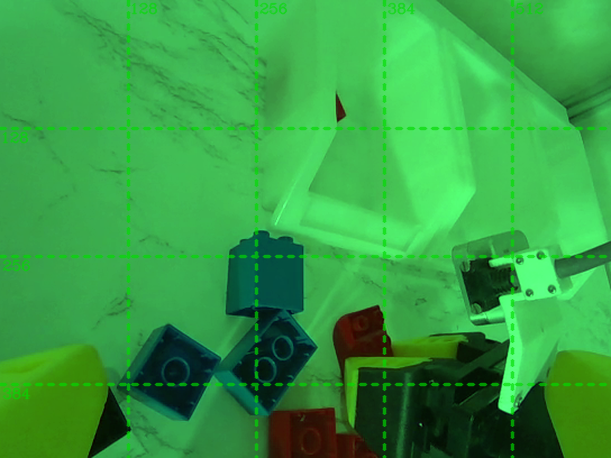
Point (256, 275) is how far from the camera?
22.8 cm
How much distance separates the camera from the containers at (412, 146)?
32.7 cm
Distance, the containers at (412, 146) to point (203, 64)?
15.8 cm
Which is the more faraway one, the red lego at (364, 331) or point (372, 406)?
the red lego at (364, 331)
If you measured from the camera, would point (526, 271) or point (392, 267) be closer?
point (526, 271)
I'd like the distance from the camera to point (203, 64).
29.1 cm
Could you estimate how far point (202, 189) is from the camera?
26.2 cm
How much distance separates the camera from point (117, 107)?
24.6 cm
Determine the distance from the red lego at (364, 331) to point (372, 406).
5.8 cm
